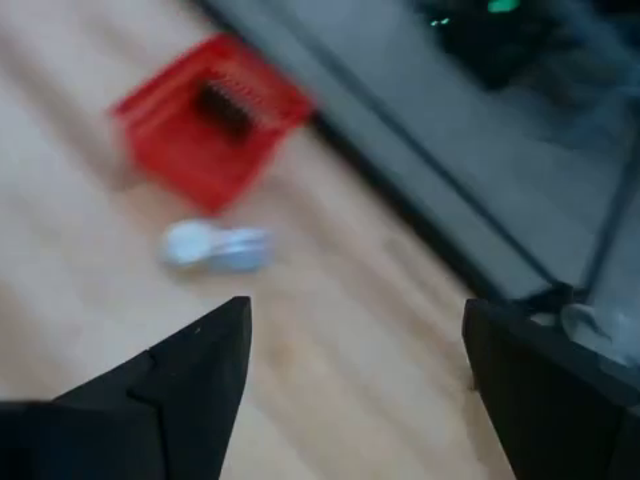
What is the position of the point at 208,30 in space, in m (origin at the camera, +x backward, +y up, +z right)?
(-0.497, 0.242, -0.128)

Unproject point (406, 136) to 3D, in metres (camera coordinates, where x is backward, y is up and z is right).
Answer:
(-2.075, 0.494, 0.410)

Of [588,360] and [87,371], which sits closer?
[588,360]

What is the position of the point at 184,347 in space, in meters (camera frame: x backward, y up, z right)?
(-0.076, -0.019, -0.024)

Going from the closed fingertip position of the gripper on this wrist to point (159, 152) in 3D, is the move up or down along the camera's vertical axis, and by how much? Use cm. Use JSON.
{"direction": "up", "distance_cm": 8.4}

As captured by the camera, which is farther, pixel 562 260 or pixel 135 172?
pixel 562 260

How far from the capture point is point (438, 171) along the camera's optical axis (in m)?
2.047

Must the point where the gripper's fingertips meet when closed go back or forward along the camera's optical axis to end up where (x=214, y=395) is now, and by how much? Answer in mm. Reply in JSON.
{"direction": "back", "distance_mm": 30}

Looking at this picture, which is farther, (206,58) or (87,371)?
(206,58)

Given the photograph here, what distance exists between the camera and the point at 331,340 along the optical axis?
36.3 centimetres

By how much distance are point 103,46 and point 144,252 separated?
229 millimetres

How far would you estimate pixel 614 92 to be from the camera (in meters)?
3.009

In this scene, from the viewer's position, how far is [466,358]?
415 mm

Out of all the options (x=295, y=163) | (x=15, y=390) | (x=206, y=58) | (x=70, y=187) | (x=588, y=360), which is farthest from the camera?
(x=295, y=163)

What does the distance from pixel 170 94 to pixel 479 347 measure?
35.8cm

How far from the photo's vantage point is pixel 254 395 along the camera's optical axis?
0.313 m

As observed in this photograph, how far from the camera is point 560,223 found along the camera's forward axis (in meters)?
2.262

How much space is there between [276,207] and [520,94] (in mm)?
2950

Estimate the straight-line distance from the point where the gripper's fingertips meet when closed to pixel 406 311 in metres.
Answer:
0.315

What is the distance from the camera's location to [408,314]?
0.412 m

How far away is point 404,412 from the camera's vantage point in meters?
0.358

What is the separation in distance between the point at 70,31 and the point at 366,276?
367 millimetres

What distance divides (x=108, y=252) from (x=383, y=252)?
0.250 meters

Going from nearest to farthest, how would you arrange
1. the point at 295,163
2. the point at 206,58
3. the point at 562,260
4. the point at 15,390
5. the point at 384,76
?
the point at 15,390 < the point at 206,58 < the point at 295,163 < the point at 562,260 < the point at 384,76

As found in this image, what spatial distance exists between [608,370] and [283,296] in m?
0.307

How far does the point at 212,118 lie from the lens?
16.43 inches

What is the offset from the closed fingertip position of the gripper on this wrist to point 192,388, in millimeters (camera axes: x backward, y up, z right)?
(40, -5, -30)
